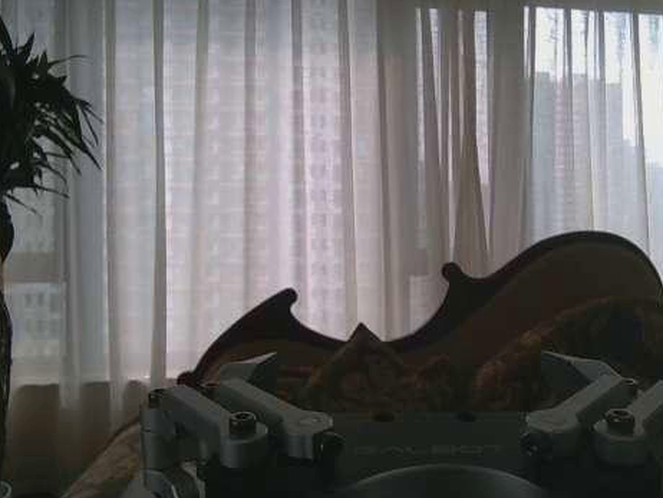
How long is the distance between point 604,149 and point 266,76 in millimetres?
1611

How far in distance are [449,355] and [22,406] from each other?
176.2 cm

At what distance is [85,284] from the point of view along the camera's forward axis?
241.8 cm

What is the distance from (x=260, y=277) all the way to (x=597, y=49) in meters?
1.911

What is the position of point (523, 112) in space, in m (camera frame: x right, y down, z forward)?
(0.892, -0.638, 2.543)

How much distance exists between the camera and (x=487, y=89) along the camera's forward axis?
2.537 m

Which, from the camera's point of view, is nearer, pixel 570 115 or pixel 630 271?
pixel 630 271

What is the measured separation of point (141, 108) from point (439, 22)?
1357mm

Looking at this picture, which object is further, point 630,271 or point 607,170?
point 607,170

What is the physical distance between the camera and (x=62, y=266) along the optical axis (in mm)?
2423

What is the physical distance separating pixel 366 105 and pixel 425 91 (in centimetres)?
27.7

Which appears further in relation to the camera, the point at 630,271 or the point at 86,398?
the point at 86,398

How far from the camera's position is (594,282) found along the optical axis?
1.847m

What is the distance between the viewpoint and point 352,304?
8.140ft

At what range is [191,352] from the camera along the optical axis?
2.431 metres

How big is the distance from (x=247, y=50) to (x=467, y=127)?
102.0cm

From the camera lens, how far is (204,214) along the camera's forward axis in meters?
2.435

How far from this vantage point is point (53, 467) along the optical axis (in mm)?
2429

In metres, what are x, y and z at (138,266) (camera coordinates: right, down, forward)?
(-0.796, 0.068, 2.422)

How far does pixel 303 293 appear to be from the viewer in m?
2.455

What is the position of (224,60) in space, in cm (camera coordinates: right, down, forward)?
(-45.3, -80.5, 243.0)
